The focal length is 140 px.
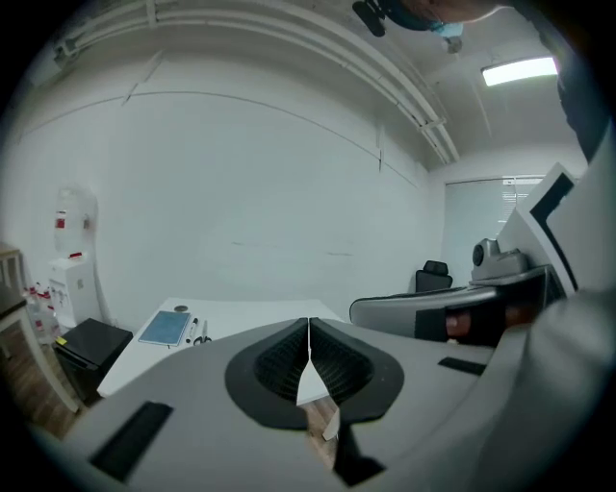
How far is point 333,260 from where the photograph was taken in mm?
1229

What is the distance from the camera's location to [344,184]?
3.935ft

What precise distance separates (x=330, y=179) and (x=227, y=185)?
0.789 meters

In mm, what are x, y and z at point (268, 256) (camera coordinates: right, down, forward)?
(-271, 67, 1000)

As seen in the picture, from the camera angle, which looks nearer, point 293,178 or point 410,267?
point 293,178

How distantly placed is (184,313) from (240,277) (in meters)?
0.444

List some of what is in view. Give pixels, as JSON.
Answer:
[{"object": "notebook", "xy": [166, 328]}]

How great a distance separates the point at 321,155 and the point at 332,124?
0.376 metres

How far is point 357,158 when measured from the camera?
1234 mm

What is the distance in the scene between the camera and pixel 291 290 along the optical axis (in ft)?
3.583

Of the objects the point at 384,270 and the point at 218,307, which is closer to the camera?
the point at 218,307

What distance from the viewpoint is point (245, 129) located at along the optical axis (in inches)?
32.21

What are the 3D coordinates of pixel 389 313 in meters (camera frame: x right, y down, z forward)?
(0.052, 0.042, 0.080)

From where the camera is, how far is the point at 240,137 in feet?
2.674

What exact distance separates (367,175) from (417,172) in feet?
3.923

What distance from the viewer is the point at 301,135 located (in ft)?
3.249

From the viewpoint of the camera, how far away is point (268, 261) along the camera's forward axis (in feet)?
3.293

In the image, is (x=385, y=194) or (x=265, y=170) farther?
(x=385, y=194)
